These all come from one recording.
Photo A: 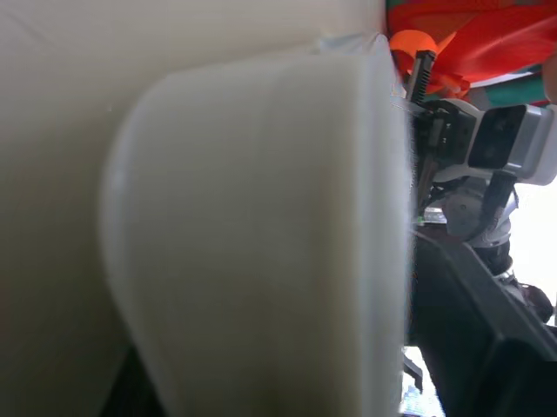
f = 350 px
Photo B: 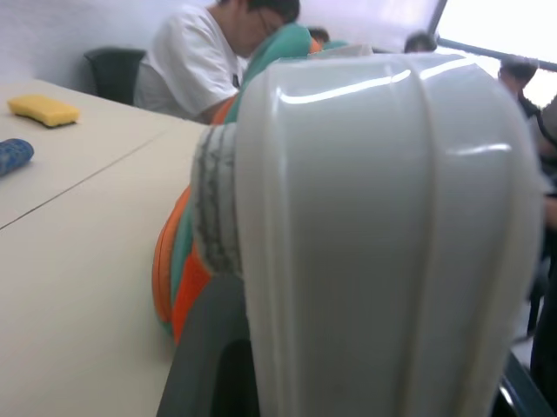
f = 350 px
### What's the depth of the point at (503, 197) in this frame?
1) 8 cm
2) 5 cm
2)

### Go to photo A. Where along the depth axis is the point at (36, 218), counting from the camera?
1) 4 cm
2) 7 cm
2)

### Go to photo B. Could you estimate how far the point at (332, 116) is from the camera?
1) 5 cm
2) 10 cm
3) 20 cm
1)

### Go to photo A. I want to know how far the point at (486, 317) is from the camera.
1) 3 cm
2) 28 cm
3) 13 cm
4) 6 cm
4)

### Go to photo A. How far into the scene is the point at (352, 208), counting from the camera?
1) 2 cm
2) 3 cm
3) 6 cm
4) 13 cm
3)

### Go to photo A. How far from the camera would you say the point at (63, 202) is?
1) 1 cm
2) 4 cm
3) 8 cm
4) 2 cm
3)

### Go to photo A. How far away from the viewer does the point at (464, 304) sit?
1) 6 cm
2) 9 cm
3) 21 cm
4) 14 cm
1)

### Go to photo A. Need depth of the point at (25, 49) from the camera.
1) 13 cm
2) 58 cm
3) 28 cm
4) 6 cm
4)

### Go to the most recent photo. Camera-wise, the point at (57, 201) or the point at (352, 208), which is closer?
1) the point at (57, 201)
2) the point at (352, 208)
2)

